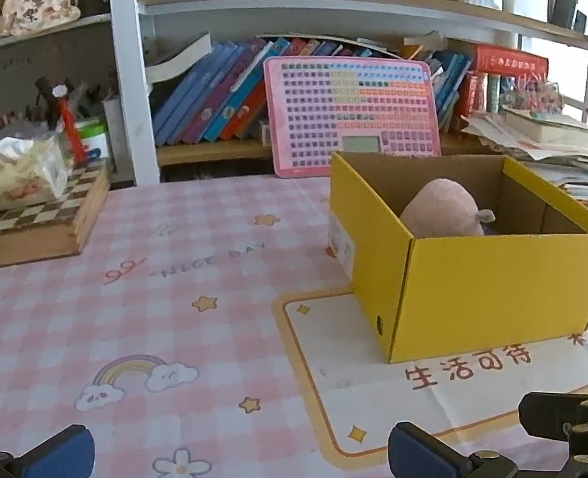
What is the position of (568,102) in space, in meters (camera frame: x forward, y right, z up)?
(0.893, 0.646, 0.344)

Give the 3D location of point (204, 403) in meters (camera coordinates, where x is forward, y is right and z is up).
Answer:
(0.325, -0.067, -0.125)

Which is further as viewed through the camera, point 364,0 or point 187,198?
point 364,0

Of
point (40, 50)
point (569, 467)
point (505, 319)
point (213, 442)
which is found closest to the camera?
point (569, 467)

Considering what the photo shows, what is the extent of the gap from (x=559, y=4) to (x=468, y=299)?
0.816m

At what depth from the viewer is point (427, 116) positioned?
0.811m

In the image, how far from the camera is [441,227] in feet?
1.501

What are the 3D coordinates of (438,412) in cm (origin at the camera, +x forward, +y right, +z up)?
(31.9, 11.4, -12.9)

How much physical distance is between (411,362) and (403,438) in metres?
0.265

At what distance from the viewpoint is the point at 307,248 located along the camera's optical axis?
1.784 ft

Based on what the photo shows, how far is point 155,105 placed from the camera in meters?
0.788

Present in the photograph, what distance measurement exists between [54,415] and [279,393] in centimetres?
18.2

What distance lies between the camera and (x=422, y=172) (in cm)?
52.2

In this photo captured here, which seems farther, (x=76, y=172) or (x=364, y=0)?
(x=364, y=0)

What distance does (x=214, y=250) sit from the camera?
539mm

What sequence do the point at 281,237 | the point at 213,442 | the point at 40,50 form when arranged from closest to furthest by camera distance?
1. the point at 213,442
2. the point at 281,237
3. the point at 40,50

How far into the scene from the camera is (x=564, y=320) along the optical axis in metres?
0.389

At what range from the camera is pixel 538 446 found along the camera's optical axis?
291 millimetres

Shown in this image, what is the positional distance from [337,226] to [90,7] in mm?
564

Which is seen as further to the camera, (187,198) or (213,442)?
(187,198)

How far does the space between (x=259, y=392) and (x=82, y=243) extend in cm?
34.1

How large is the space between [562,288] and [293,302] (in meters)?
0.265

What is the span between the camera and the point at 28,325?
15.87 inches
